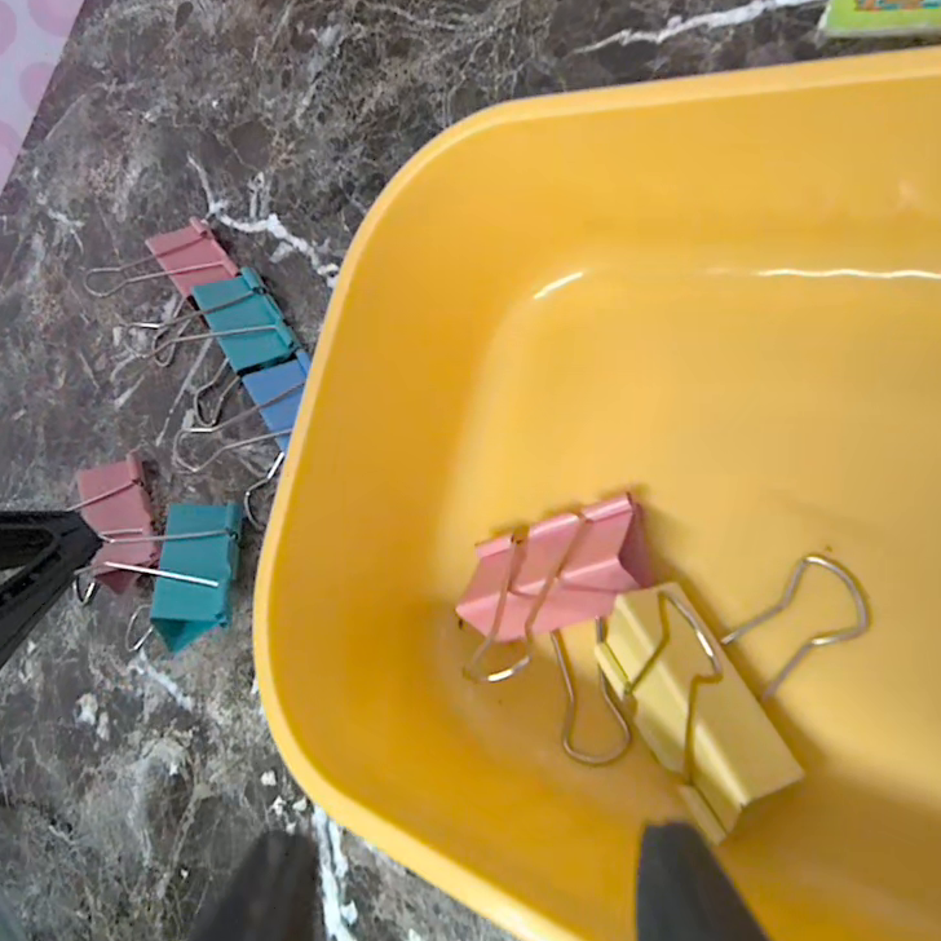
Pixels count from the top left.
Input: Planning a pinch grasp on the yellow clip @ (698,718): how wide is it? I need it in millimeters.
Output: I'd put it at 27 millimeters.
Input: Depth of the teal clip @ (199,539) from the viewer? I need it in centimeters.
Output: Looks like 33.2 centimeters.
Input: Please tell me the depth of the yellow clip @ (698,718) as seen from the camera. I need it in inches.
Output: Roughly 7.7 inches from the viewpoint.
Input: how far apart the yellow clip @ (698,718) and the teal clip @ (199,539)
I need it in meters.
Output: It comes to 0.206 meters.
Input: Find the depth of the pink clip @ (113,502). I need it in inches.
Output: Its depth is about 14.6 inches.
